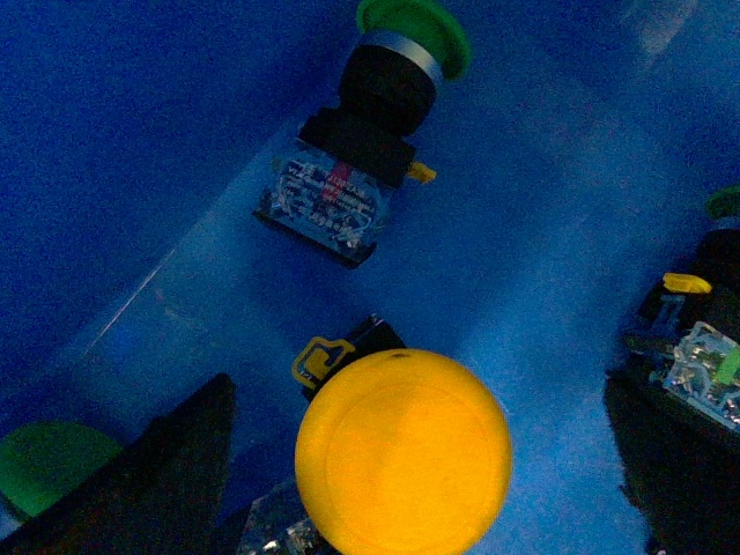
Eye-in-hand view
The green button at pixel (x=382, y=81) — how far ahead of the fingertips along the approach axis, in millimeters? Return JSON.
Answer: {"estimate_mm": 62}
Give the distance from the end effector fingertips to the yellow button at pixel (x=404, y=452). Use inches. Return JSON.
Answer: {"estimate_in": 1.0}
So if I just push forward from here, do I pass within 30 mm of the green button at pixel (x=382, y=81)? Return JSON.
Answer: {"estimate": false}
